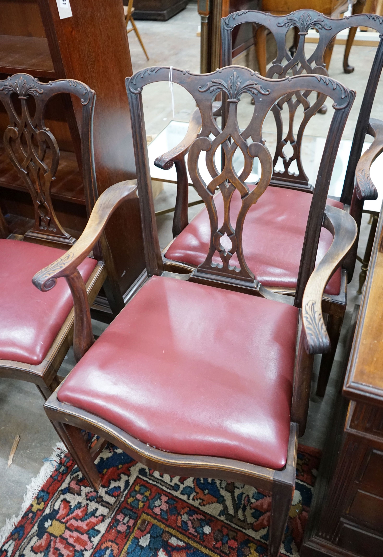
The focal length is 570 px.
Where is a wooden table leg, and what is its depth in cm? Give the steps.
Pixel: (261, 49)
Endpoints: (260, 25), (264, 76)
Size in pixels = √((264 - 260)² + (76 - 25)²) = 51 px
True size ≈ 33.2 cm
Distance from the camera = focal length × true size / size in pixels = 570 × 33.2 / 51 = 371.1 cm
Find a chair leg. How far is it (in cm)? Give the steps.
Pixel: (330, 355)
Endpoints: (319, 396), (340, 306)
Size in pixels = √((340 - 319)² + (396 - 306)²) = 92 px
True size ≈ 28.2 cm
Distance from the camera = focal length × true size / size in pixels = 570 × 28.2 / 92 = 174.7 cm
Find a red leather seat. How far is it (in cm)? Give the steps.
Pixel: (194, 371)
Endpoints: (81, 360), (291, 383)
Size in pixels = √((291 - 81)² + (383 - 360)²) = 211 px
True size ≈ 51.4 cm
Distance from the camera = focal length × true size / size in pixels = 570 × 51.4 / 211 = 138.9 cm
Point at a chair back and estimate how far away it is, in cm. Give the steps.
Pixel: (227, 172)
Endpoints: (212, 279), (248, 69)
Size in pixels = √((248 - 212)² + (279 - 69)²) = 213 px
True size ≈ 54.0 cm
Distance from the camera = focal length × true size / size in pixels = 570 × 54.0 / 213 = 144.5 cm
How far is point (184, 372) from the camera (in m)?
1.37
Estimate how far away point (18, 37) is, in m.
2.00
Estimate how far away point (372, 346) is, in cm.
114.5
